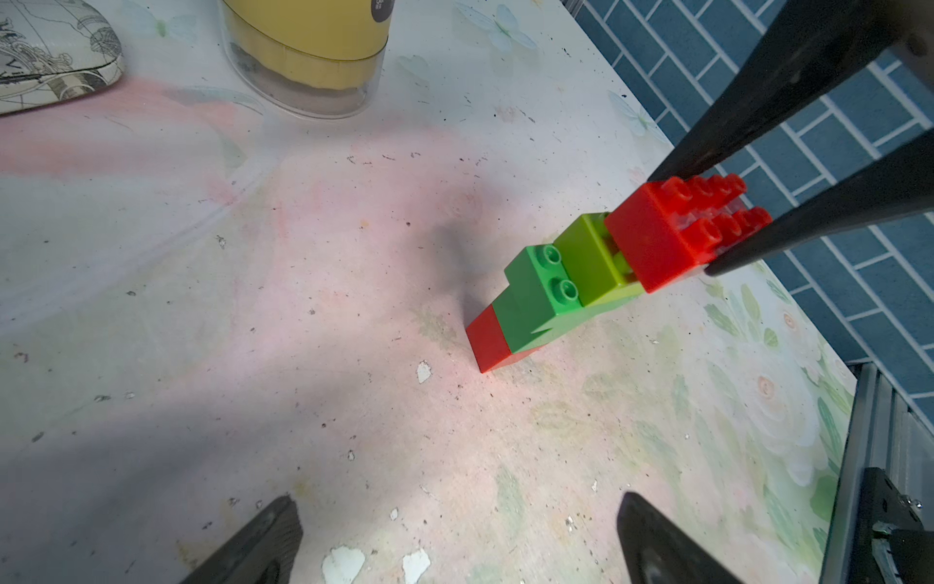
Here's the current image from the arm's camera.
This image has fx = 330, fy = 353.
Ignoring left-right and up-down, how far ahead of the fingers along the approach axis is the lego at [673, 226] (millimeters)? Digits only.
37
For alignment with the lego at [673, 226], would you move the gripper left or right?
right
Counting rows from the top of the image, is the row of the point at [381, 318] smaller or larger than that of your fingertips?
smaller
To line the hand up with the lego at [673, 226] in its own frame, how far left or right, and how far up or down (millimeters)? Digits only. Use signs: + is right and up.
(65, 65)
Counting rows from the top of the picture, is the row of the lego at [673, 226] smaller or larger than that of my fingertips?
smaller
